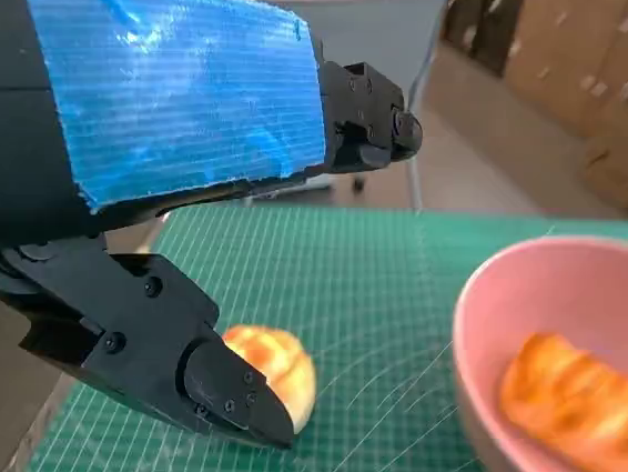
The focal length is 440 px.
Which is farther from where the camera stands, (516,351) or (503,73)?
(503,73)

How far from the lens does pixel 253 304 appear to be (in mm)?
366

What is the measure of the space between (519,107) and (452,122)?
47.1 centimetres

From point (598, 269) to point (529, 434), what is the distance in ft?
0.396

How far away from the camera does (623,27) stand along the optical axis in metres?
1.754

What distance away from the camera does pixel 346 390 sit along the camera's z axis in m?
0.303

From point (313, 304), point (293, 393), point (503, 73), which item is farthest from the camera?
point (503, 73)

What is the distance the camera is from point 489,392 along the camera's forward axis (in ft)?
0.882

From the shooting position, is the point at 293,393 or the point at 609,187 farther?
the point at 609,187

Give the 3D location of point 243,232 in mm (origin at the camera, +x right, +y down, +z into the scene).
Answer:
(-71, -3, 443)

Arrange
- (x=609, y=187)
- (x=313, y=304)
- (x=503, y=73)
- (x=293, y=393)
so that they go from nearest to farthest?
(x=293, y=393)
(x=313, y=304)
(x=609, y=187)
(x=503, y=73)

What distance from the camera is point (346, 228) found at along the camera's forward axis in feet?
1.470

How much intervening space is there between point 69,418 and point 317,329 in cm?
18.0

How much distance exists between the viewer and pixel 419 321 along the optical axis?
0.353 metres

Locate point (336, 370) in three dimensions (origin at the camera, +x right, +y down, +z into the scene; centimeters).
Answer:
(1.7, 9.8, 31.6)

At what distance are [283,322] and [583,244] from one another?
22.4 cm

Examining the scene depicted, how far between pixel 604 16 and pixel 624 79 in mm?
301

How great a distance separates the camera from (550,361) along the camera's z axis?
9.84 inches

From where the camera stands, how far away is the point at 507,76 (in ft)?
8.247

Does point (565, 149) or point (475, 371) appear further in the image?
point (565, 149)

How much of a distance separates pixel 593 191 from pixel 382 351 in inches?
72.15

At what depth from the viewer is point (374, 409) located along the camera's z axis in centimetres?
29.1

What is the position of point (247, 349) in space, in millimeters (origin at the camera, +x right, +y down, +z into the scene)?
(-41, 71, 272)
